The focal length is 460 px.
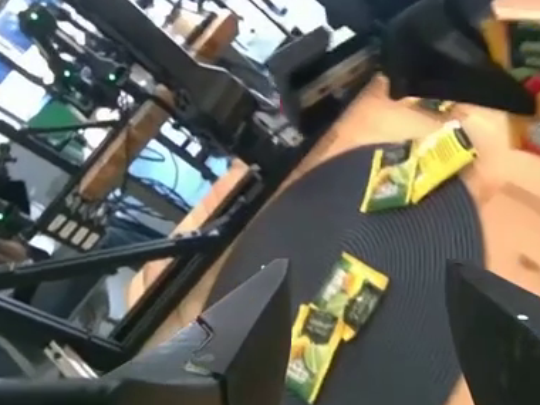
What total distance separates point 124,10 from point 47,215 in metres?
1.468

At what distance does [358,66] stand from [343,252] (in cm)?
25.9

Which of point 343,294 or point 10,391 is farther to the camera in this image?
point 343,294

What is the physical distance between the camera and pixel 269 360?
82 mm

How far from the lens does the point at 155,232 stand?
1.966m

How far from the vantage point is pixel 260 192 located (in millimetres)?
646

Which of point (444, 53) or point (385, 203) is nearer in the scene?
point (444, 53)

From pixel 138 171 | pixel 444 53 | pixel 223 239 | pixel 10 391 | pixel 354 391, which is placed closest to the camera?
pixel 10 391

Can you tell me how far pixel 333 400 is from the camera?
0.378 meters

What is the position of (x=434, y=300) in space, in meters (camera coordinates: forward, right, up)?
(0.356, 0.131, -0.078)

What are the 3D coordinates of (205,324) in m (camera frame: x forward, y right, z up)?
(0.074, -0.010, -0.019)

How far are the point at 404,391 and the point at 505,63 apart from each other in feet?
0.792

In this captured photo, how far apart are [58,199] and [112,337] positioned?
4.099 ft

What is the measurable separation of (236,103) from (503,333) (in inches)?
20.87

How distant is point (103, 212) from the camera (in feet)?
6.074

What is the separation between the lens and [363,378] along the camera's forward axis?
367mm

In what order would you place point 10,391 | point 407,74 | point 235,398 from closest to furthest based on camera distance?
point 10,391
point 235,398
point 407,74

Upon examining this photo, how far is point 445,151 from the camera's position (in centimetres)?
42.7

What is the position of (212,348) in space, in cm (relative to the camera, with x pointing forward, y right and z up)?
(6.6, -0.8, -2.0)

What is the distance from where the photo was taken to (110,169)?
168.9cm

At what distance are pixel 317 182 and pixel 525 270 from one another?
0.999ft

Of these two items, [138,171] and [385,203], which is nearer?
[385,203]

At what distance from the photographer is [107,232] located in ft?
6.195
